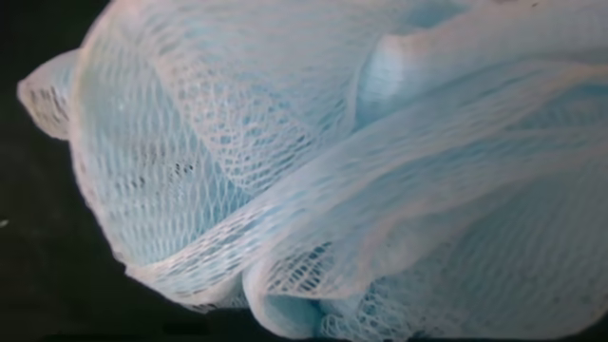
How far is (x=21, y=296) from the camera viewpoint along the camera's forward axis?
222mm

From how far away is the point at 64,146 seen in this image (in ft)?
0.63

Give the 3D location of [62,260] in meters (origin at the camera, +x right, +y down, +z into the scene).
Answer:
(-0.164, 0.059, 0.209)

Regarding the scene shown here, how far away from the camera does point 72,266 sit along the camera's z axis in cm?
21.0

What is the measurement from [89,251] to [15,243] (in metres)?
0.05

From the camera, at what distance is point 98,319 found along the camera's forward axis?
0.22 m

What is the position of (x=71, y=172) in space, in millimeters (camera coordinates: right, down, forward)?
(-145, -1, 192)

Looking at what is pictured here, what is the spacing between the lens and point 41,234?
204mm

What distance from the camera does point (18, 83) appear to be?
0.17 meters

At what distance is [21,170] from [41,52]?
0.07 metres

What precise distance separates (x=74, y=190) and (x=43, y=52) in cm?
8.1

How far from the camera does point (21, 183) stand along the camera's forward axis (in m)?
0.19

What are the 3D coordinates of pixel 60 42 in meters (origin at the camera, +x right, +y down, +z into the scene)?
(-0.132, -0.072, 0.167)

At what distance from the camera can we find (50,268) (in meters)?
0.21

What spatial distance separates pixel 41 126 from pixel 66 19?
0.07 meters

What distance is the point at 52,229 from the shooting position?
0.663 feet

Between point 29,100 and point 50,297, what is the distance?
14.0 cm
